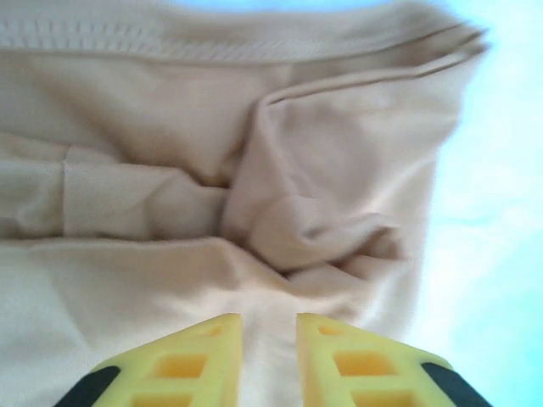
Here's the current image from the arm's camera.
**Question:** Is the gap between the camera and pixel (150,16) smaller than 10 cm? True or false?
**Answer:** true

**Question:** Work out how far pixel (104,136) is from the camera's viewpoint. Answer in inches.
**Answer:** It's about 3.4 in away.

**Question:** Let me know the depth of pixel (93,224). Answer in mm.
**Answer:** Roughly 92 mm.

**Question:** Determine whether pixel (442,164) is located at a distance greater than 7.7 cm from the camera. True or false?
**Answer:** true

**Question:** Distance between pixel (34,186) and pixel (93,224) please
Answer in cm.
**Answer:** Best guess: 1.7 cm.

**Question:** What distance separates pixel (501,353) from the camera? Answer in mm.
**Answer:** 242 mm, roughly.

